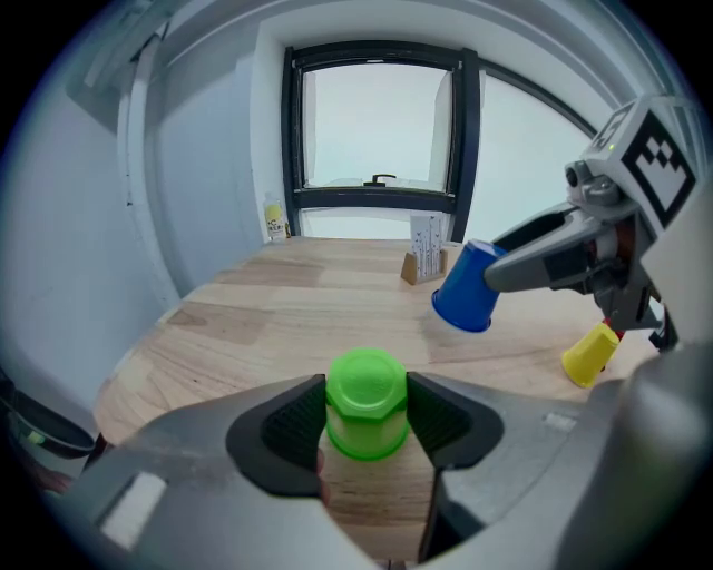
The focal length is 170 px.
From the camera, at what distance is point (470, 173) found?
0.640 meters

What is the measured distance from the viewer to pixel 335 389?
0.098m

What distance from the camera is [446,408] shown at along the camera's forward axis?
0.215 feet

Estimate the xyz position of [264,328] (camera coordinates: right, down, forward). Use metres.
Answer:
(-0.146, 0.059, 0.229)

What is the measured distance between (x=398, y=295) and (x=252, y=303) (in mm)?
273

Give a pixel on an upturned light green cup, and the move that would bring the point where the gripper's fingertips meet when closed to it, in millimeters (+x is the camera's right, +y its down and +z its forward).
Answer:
(365, 402), offset (-5, 17, -16)

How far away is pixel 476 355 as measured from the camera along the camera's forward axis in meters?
0.187

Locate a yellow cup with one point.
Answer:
[587, 355]

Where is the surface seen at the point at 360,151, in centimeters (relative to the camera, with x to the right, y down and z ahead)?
(-0.6, -73.6, 74.7)

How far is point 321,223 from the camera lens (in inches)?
37.04

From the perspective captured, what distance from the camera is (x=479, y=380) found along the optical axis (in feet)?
0.518

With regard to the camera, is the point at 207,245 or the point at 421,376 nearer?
the point at 421,376

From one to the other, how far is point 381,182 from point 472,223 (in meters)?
0.586

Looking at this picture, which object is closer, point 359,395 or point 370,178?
point 359,395

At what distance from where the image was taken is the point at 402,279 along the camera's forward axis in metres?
0.355

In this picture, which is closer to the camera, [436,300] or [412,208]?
[436,300]

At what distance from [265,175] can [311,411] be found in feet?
2.813

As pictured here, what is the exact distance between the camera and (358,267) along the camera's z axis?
0.408 meters

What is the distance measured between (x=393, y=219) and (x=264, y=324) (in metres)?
0.863

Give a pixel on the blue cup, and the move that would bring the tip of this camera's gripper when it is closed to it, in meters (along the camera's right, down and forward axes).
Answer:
(466, 287), offset (0.088, -0.055, 0.031)
